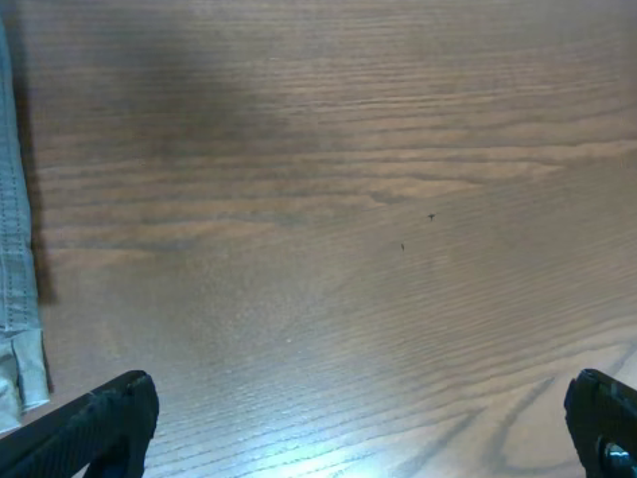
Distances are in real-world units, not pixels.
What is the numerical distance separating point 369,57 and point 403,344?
24.4cm

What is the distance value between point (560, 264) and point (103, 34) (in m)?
0.419

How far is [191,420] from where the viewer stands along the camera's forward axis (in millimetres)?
297

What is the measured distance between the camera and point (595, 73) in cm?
43.7

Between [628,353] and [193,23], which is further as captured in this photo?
[628,353]

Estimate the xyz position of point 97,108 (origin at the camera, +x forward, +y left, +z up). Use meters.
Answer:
(0.319, 0.152, 0.091)

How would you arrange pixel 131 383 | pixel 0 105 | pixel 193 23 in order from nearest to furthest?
1. pixel 131 383
2. pixel 0 105
3. pixel 193 23

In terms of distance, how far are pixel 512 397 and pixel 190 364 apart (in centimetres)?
25.6

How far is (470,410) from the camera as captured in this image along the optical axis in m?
0.340

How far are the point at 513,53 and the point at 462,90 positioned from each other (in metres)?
0.081

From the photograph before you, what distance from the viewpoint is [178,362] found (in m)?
0.302

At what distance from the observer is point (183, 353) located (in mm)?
303

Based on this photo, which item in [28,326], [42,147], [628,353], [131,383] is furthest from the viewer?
[628,353]

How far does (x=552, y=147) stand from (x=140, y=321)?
38.8 centimetres

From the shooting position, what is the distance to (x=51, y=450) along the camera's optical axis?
0.068 meters

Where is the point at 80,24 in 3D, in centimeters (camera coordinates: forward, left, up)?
(32.7, 16.8, 15.2)

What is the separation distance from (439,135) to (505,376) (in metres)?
0.215

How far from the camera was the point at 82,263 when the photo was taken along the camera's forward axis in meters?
0.300

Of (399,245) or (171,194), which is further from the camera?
(399,245)

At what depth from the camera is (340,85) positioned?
14.37 inches

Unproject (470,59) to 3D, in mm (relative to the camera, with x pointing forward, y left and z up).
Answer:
(401, -145, 170)

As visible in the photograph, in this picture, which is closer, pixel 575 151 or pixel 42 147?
pixel 42 147

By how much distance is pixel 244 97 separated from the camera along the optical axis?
34.4cm
